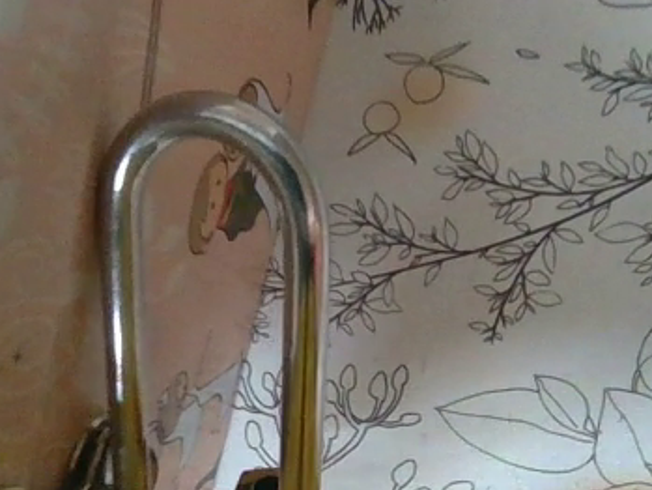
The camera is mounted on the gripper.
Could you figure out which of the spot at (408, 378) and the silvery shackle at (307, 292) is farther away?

spot at (408, 378)

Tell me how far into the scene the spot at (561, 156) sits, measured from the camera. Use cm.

12.1

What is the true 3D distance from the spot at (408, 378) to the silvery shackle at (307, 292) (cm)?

6.0

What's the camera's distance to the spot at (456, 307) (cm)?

12.7

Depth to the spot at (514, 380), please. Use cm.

12.5

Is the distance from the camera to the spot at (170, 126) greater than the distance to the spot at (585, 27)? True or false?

false

